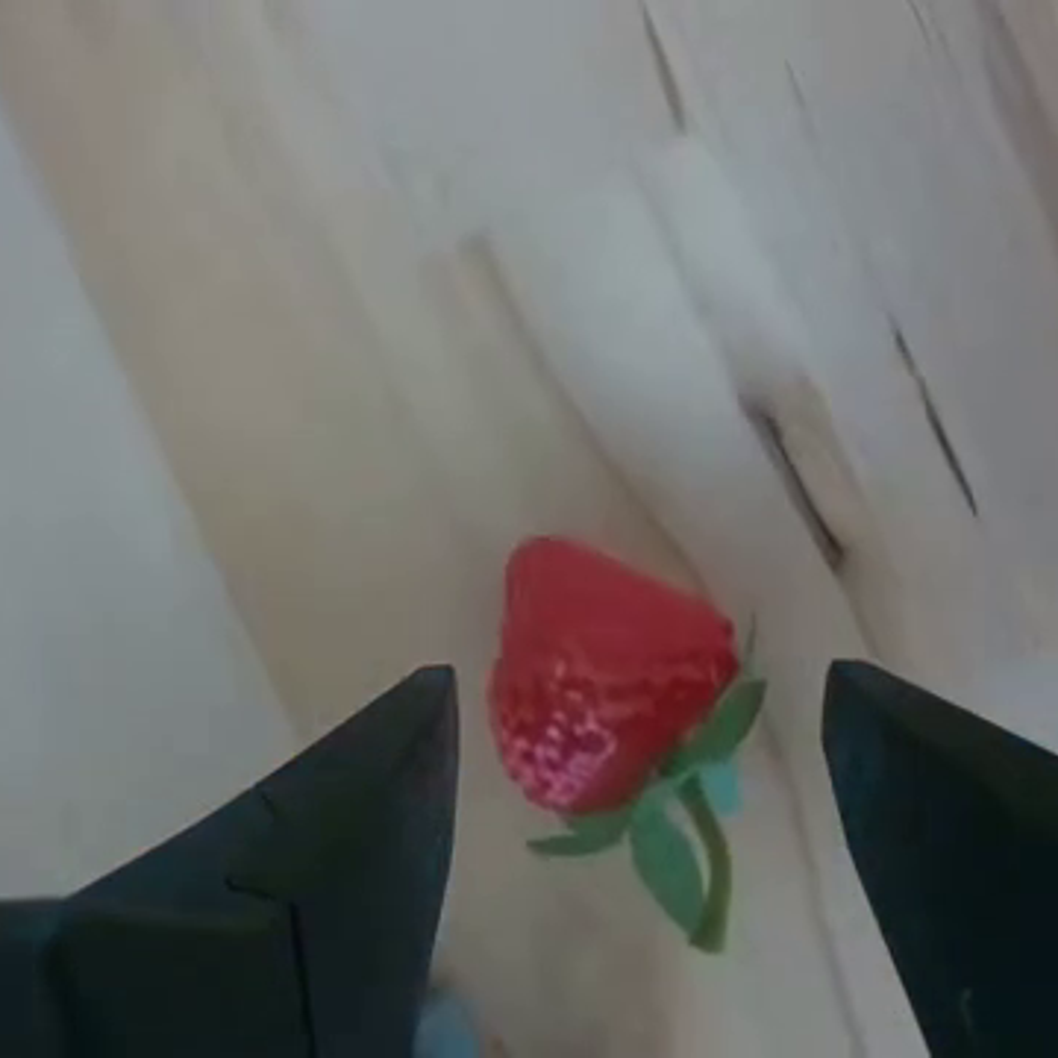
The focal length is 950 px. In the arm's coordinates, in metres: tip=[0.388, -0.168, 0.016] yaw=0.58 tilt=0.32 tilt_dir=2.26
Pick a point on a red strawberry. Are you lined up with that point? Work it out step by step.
Red strawberry: pixel (618, 662)
Where the gripper would land: (644, 685)
Offset right in the picture ≈ -0.003 m
Offset up in the picture ≈ 0.002 m
Picture right, in the arm's axes = (cos(yaw), sin(yaw)) = (cos(0.58), sin(0.58)) = (0.836, 0.548)
Picture up, in the arm's axes = (-sin(yaw), cos(yaw)) = (-0.548, 0.836)
Move = offset right · picture right + offset up · picture up = -0.003 · (0.836, 0.548) + 0.002 · (-0.548, 0.836) = (-0.004, 0.000) m
Target = tip + move = (0.388, -0.168) + (-0.004, 0.000) = (0.384, -0.168) m
Distance to move = √((-0.004)² + 0.000²) = 0.004 m
Lined up (within 0.02 m)? 0.004 < 0.02, so yes
